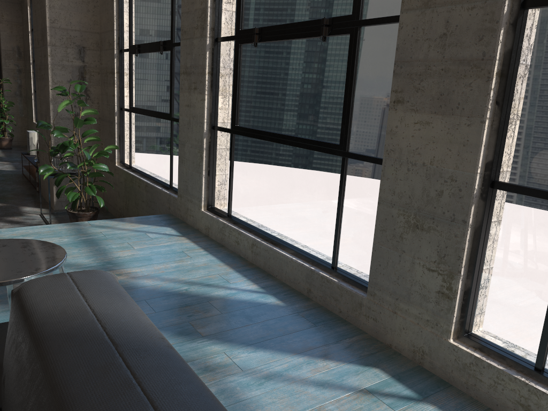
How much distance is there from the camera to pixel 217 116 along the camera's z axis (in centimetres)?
350

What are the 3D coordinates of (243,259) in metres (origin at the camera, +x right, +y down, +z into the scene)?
(-0.20, 0.36, 3.15)

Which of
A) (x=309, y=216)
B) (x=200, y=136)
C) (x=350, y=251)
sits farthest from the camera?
(x=200, y=136)

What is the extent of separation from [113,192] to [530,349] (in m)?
4.86

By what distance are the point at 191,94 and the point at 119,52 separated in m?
2.02

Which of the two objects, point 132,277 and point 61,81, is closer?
point 132,277

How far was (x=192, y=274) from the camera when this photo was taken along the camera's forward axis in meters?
2.84

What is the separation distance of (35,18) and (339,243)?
17.3 ft

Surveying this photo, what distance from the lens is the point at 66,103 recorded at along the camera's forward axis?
4.44 meters

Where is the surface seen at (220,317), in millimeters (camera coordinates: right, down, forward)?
(-261, 550, 2328)

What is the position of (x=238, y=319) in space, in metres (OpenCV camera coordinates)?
(-0.17, 0.56, 2.32)

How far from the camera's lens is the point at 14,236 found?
3.31 metres

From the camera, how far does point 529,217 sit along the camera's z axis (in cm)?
166

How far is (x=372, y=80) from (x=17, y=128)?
10.8m

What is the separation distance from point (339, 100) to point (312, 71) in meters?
0.27

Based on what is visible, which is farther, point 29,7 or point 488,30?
point 29,7

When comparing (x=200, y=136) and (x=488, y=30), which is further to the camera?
(x=200, y=136)

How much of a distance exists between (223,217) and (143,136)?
1833 millimetres

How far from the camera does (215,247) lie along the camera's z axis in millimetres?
3361

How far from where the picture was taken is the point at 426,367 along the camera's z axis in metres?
1.99

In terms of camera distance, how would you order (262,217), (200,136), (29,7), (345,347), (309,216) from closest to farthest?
(345,347) → (309,216) → (262,217) → (200,136) → (29,7)

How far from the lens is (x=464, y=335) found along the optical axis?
1.89 m

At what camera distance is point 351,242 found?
2.42 metres
